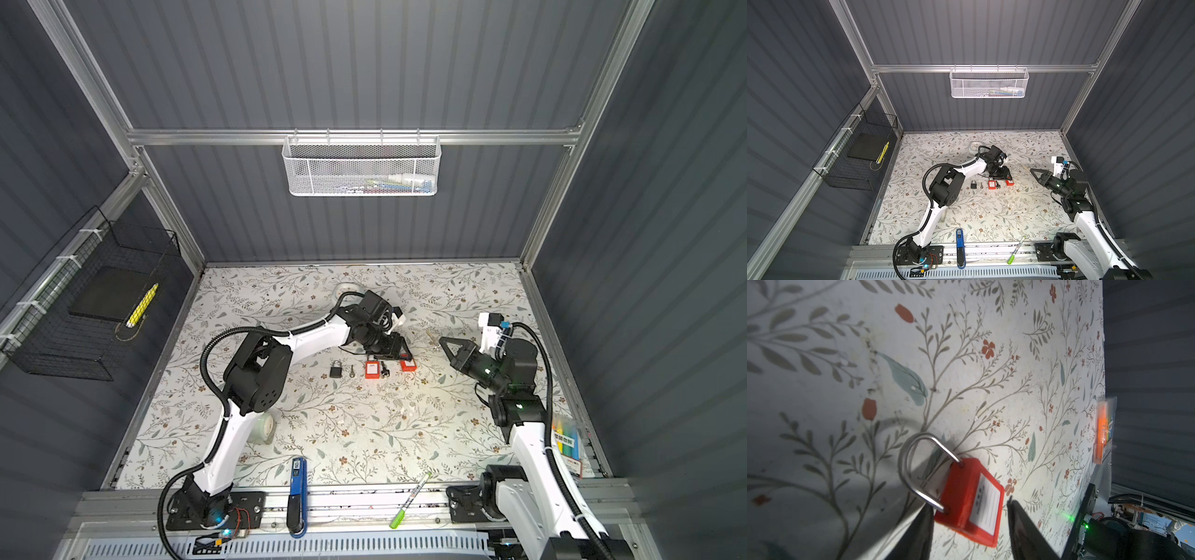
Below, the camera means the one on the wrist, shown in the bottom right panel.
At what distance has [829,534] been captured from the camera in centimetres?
7.3

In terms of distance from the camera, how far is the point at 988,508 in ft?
0.347

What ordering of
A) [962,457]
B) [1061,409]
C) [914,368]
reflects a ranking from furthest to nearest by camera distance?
[1061,409], [962,457], [914,368]

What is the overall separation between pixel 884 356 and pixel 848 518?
7.6cm

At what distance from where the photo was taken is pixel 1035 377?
17.3cm

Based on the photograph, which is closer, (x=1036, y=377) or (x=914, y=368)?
(x=914, y=368)

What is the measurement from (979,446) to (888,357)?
0.282 ft

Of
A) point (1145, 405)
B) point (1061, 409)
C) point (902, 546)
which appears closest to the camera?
point (902, 546)

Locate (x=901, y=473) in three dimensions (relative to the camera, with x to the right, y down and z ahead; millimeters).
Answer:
(-40, 28, 90)

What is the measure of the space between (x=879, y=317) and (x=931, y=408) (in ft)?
0.162

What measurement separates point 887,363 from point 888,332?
0.014 meters

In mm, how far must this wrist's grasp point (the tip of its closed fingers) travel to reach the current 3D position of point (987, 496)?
17

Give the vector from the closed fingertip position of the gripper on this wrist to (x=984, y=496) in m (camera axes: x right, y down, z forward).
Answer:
(0.010, -0.004, 0.010)

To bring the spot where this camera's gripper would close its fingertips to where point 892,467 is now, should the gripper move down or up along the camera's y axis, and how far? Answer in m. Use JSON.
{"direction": "up", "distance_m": 0.026}

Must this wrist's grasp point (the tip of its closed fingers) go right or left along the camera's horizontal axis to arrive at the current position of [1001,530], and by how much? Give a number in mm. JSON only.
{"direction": "right", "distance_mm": 32}

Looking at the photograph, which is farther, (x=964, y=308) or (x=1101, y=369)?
(x=1101, y=369)

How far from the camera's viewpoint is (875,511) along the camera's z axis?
0.084 metres

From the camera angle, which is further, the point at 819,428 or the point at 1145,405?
the point at 1145,405

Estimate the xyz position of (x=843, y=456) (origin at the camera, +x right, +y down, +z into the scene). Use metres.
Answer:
(-0.059, 0.016, 0.073)

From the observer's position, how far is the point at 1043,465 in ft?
0.685

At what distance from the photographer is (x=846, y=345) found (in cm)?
7.0

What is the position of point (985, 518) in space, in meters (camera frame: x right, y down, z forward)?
(0.010, 0.060, 0.102)

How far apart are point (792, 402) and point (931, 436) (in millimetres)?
62

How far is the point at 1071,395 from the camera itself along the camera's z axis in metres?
0.246

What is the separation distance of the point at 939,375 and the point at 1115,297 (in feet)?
1.493

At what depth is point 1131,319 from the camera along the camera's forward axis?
1.096ft

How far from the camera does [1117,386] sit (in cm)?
41.6
